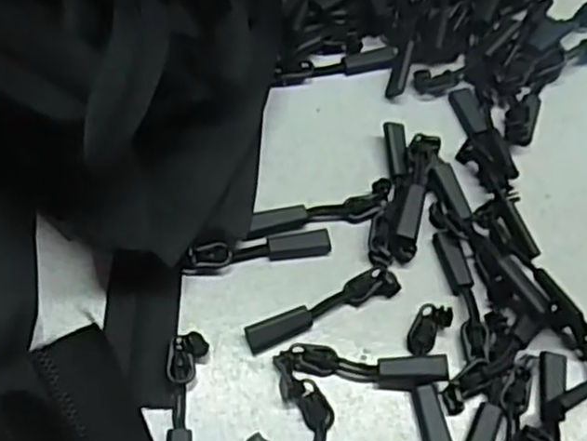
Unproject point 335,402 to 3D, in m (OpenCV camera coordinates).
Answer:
(0.014, 0.062, 0.247)

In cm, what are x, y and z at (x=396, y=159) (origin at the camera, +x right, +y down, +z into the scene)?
(4.1, -2.4, 29.4)

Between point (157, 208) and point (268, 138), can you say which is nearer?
point (157, 208)

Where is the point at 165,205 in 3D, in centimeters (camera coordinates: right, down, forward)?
(-4.5, -0.5, 25.1)

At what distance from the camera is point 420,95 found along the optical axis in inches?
12.50

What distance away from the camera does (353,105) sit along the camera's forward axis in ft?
1.027

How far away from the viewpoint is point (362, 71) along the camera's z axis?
1.057ft

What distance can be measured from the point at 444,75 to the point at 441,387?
137mm

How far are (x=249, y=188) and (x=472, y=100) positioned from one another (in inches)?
4.15

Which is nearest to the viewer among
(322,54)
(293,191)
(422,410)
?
(422,410)

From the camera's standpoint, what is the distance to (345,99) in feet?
1.033

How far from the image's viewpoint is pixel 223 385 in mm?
247

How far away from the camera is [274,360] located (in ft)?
0.827

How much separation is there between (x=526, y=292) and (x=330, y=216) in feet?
0.249

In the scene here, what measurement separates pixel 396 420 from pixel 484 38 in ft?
0.564

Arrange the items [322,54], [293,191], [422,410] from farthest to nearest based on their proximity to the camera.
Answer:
[322,54], [293,191], [422,410]

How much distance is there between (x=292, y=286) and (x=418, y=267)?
48mm

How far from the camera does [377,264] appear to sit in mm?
273

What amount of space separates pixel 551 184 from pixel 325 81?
0.103 metres

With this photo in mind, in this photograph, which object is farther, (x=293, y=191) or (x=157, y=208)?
(x=293, y=191)

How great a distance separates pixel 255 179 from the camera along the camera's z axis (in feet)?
0.925

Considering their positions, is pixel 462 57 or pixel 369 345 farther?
pixel 462 57

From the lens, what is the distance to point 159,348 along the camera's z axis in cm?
25.1
